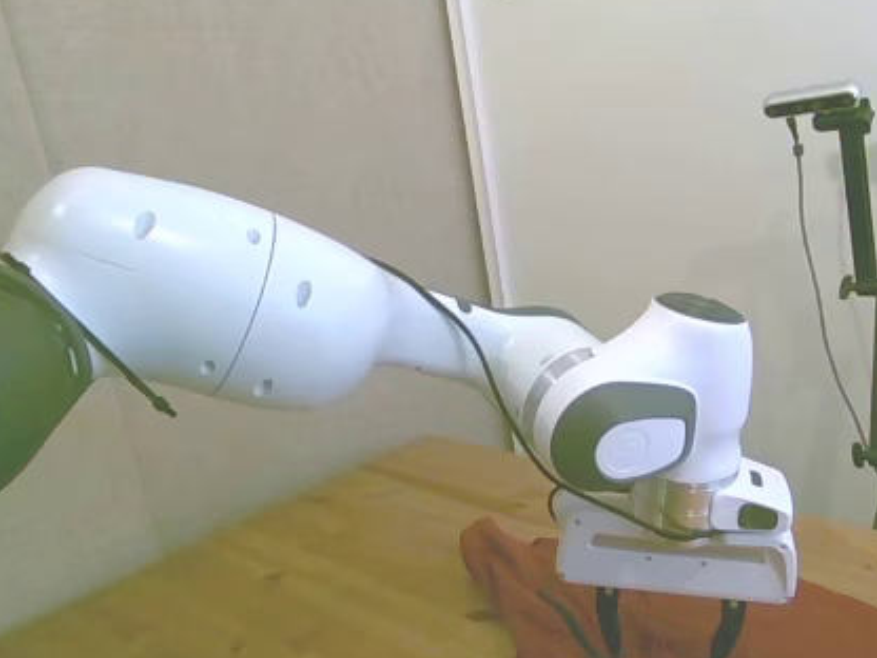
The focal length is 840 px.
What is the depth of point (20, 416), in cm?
35.3
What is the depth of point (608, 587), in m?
0.711
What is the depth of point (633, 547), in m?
0.688
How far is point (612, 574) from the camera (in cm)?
69.7
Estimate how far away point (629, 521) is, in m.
0.676
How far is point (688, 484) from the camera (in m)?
0.627
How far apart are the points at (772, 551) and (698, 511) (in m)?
0.081
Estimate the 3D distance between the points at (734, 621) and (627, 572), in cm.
10.2
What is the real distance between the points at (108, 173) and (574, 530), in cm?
43.0
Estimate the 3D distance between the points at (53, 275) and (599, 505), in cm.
42.9
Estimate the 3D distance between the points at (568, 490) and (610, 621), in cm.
12.8
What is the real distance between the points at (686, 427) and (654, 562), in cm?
16.0
